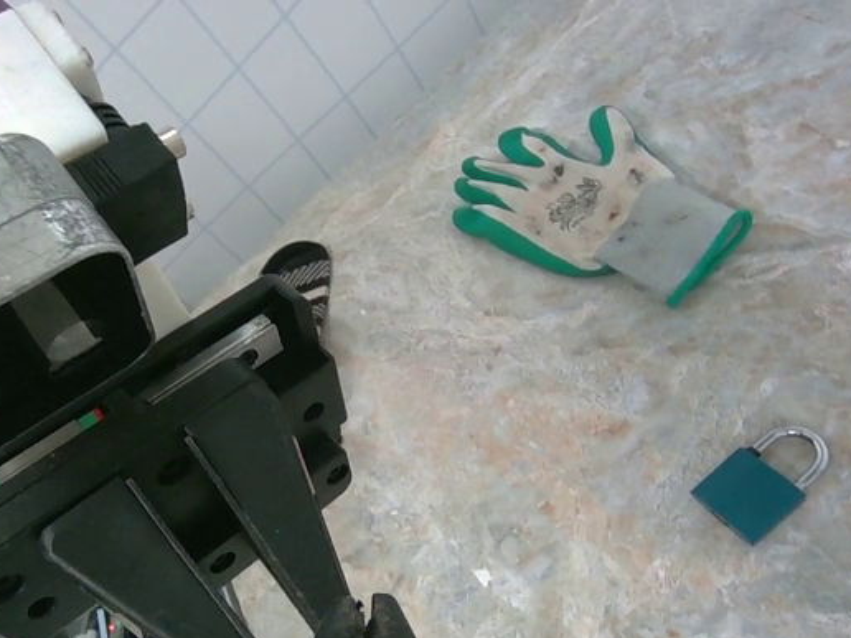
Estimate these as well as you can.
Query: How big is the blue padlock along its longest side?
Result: 6.5 centimeters
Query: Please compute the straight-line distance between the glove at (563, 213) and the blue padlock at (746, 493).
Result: 22.9 centimeters
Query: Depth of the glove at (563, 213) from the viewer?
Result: 45.5 centimeters
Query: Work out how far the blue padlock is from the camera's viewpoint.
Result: 31.7 centimeters
